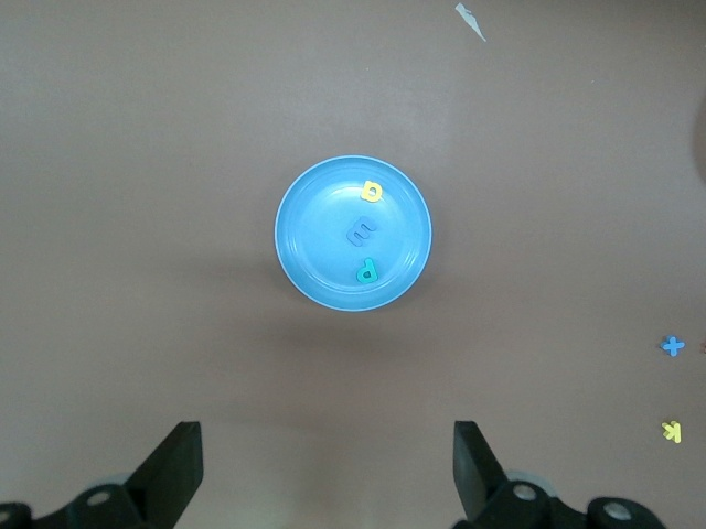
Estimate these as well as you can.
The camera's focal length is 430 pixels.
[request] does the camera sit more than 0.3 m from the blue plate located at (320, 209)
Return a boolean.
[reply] True
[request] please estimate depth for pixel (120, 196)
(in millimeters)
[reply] 548
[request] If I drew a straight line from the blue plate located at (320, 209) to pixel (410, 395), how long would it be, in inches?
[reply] 11.5
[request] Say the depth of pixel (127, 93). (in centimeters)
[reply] 52.3
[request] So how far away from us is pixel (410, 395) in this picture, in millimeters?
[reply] 611
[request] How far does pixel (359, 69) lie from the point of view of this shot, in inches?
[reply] 20.6
